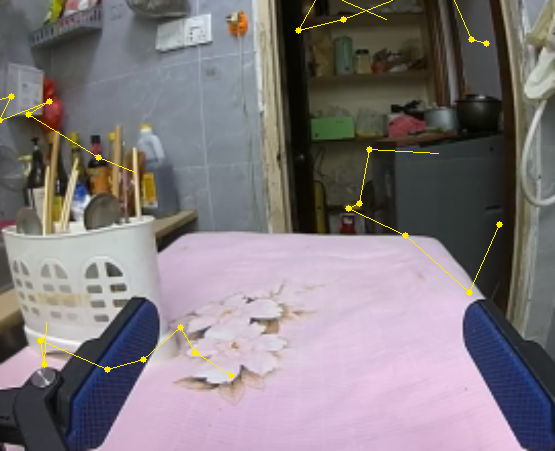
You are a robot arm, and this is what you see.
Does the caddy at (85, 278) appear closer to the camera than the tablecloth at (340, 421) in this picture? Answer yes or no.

No.

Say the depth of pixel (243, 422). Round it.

9 inches.

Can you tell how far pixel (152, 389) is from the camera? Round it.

I'd estimate 10 inches.

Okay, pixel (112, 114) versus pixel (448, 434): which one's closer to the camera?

Pixel (448, 434) sits closer.

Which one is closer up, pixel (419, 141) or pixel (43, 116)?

pixel (43, 116)

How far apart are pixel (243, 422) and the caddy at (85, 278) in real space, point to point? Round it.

My estimate is 7 inches.

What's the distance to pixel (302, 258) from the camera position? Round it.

It's about 21 inches away.

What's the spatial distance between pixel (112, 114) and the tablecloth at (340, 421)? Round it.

It's about 42 inches.

